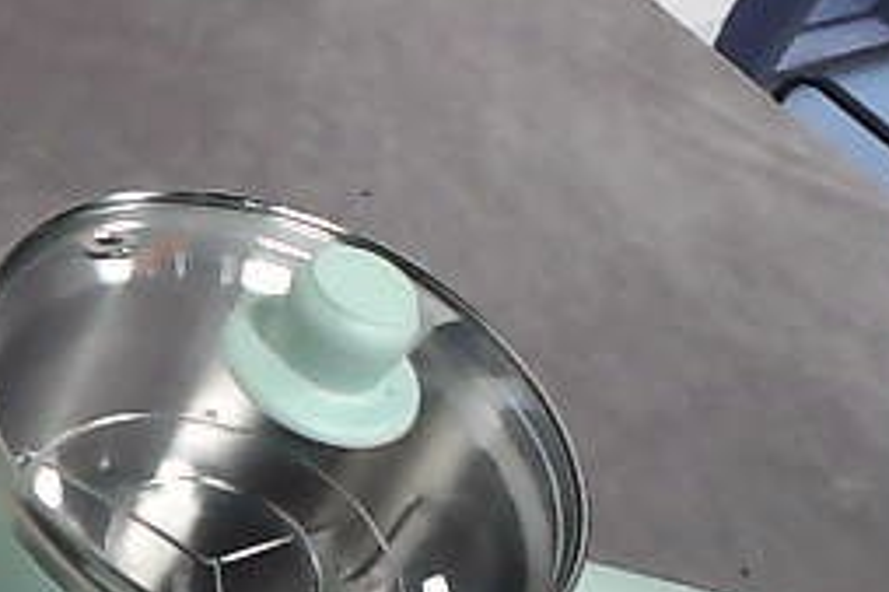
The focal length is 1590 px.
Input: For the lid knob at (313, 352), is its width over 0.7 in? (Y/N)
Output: Y
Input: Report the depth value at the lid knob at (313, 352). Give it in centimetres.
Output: ~35.2 cm
